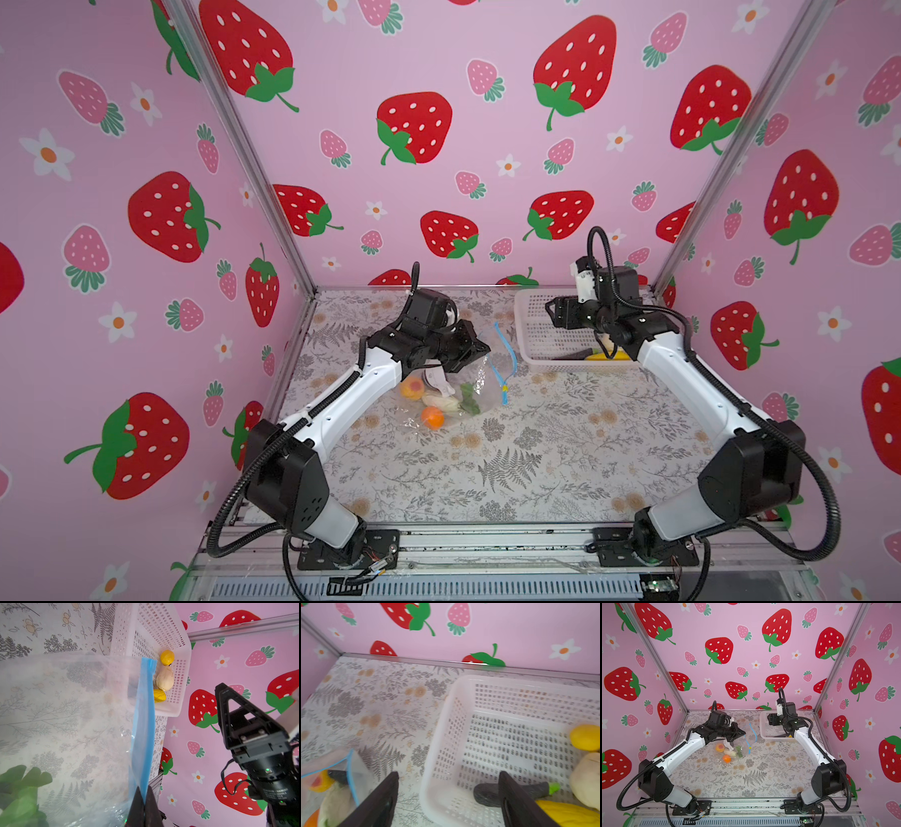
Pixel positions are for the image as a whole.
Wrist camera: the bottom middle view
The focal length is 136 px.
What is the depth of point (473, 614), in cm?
35.1
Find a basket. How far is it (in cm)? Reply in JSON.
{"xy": [441, 731], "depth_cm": 27.2}
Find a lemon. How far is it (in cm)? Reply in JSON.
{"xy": [588, 736], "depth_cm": 25.6}
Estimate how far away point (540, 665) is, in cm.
41.4
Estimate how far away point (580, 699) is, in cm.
25.8
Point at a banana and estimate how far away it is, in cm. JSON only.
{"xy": [571, 813], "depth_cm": 22.2}
